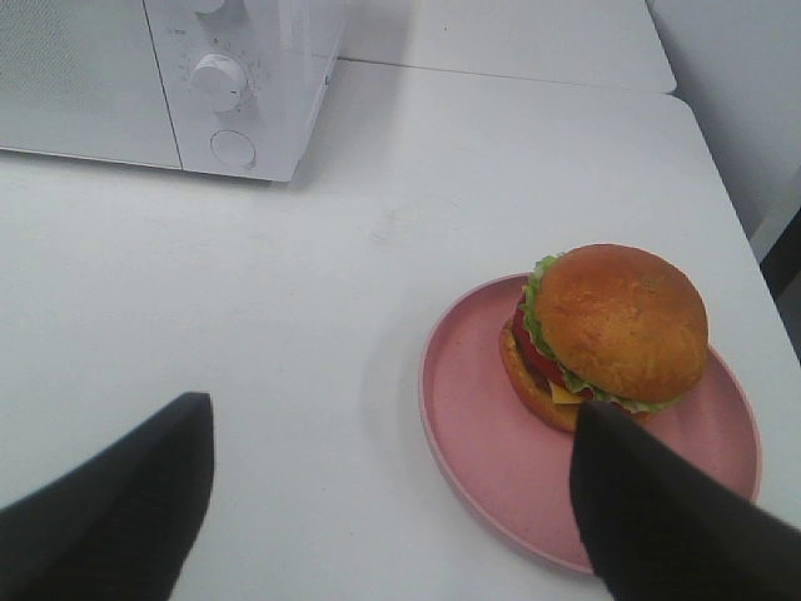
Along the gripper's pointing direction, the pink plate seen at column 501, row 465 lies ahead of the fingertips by 7.9 in.
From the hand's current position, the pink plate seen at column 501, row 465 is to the right.
